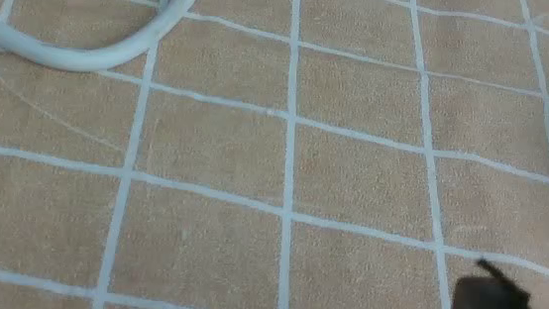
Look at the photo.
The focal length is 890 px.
Prompt: How far away does point 87,264 sit from the point where this was shot? (in mm) Digits only.
Response: 228

Prompt: How far away does point 379,18 sit from the point where this was shot? (in mm) Digits only.
Response: 337

Prompt: How far away does point 216,51 sit from the point where this was shot? (in mm) Digits only.
Response: 296

Prompt: How far away does point 179,6 sit from the point where this was shot? (in mm) Digits only.
Response: 300

Prompt: How far away does point 59,255 sit from the point where this was shot? (in mm) Digits only.
Response: 227

Prompt: How far away does point 331,159 sit from the point where this was shot? (in mm) Digits only.
Response: 281

